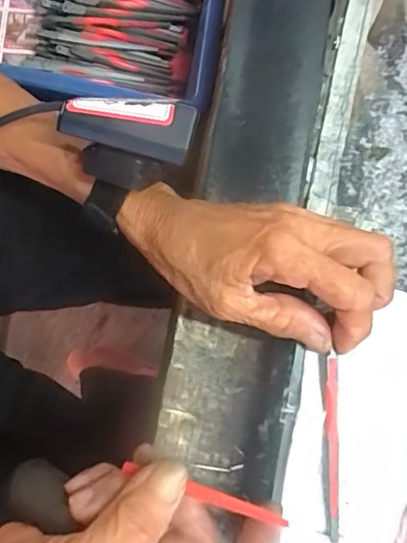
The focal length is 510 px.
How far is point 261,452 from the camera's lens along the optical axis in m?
0.317

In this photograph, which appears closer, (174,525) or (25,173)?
(174,525)

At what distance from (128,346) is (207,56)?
642mm

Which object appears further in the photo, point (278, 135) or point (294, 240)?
point (278, 135)

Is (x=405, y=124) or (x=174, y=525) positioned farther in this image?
(x=405, y=124)

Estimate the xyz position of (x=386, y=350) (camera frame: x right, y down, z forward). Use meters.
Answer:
(0.089, 0.036, 0.289)

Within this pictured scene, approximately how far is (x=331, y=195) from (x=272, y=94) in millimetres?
73

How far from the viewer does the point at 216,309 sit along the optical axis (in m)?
0.263

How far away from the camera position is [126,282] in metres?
0.407

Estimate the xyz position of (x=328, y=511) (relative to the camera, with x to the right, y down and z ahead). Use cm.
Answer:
(5.5, 11.0, 28.1)

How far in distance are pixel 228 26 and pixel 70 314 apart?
2.233ft

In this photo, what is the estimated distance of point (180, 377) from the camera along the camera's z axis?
0.319 meters

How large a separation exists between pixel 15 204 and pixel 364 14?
0.281 metres

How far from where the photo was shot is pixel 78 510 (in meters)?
0.230

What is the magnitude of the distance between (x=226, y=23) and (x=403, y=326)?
8.46 inches

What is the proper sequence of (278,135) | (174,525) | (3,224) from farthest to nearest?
1. (3,224)
2. (278,135)
3. (174,525)

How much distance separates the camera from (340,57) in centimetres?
34.1

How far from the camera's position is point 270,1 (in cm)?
33.2

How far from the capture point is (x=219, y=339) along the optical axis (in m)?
0.322

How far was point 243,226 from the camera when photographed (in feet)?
0.842

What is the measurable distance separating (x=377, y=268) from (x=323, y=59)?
0.149 m

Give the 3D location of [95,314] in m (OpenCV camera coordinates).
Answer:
(-0.198, 0.073, 0.921)

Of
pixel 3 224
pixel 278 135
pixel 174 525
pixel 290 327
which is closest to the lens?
pixel 174 525
